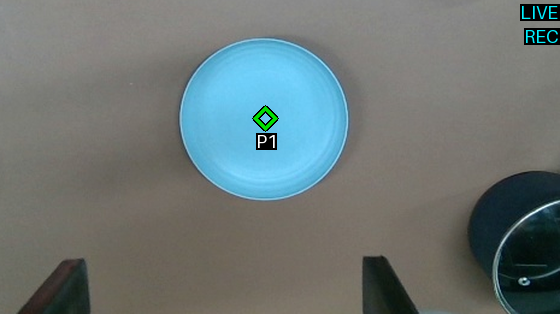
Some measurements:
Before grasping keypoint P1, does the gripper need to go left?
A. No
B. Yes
A. No
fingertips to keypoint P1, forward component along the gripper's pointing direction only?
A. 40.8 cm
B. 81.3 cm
A. 40.8 cm
